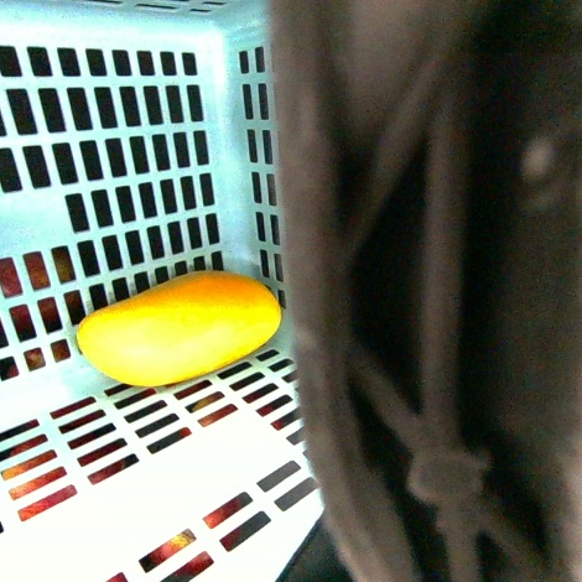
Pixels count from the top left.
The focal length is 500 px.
Could you tell me the width of the mango near column 196, row 322 in millimeters? Format: JSON
Answer:
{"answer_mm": 57}
I'm curious how long the mango near column 196, row 322 is. Report lengths in millimeters. Format: JSON
Answer:
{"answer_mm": 106}
Please tell me the depth of the mango near column 196, row 322 as seen from the camera. Report lengths in millimeters. Format: JSON
Answer:
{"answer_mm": 280}
